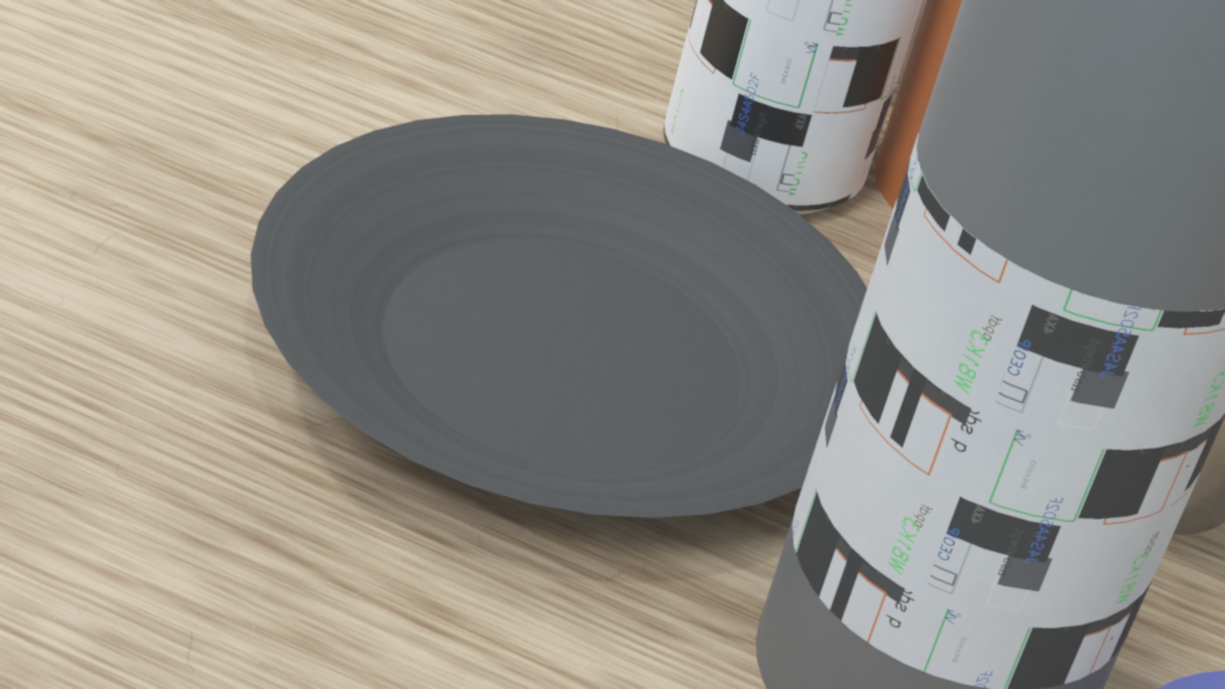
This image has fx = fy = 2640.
**Question:** Estimate depth: the plate at pixel (559, 312). Reply in plain English.
**Answer:** The distance from the camera to the plate at pixel (559, 312) is 772 mm.

**Question:** Depth reading at the spot at pixel (294, 138)? Reply in plain English.
**Answer:** Relative to the camera, the spot at pixel (294, 138) sits at a depth of 822 mm.

**Question:** the depth at the spot at pixel (1115, 332)? Reply in plain English.
**Answer:** The camera is separated from the spot at pixel (1115, 332) by 563 mm.

**Question:** Depth estimate for the spot at pixel (550, 510), please. Reply in plain English.
**Answer:** In this image, the depth of the spot at pixel (550, 510) is roughly 708 mm.

